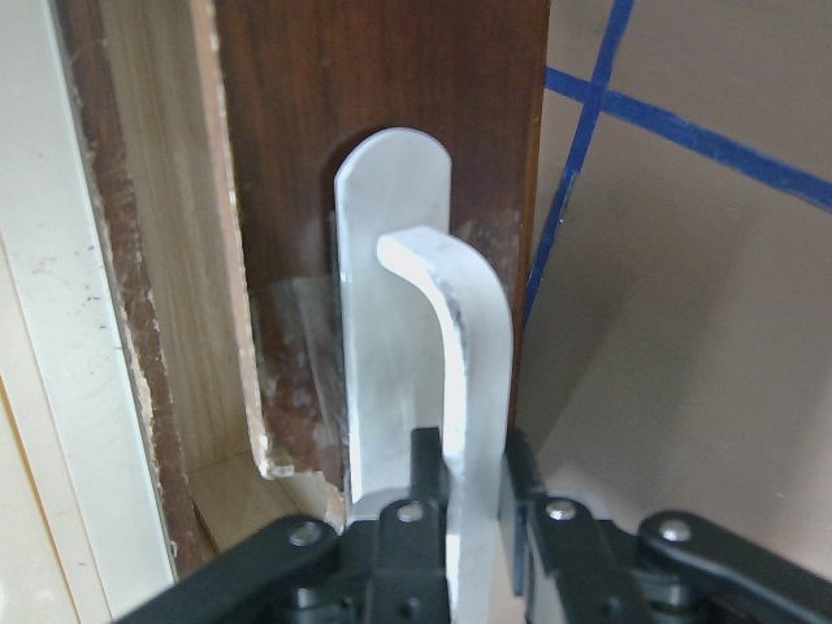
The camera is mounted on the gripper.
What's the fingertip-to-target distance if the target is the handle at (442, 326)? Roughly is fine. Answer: Close to 2 in.
